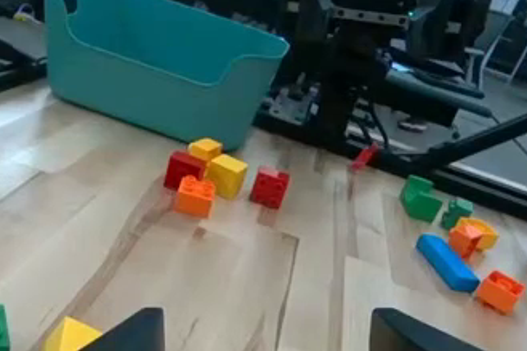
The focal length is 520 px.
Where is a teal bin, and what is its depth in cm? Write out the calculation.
Position in the image: (133, 63)
Edges: (47, 27), (261, 99)
Size in pixels = √((261 − 47)² + (99 − 27)²) = 226 px
Physical size ≈ 24.5 cm
Depth = focal length × physical size / size in pixels = 520 × 24.5 / 226 = 56.4 cm
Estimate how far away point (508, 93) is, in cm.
457.3
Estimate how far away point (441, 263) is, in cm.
49.4
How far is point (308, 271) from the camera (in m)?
0.430
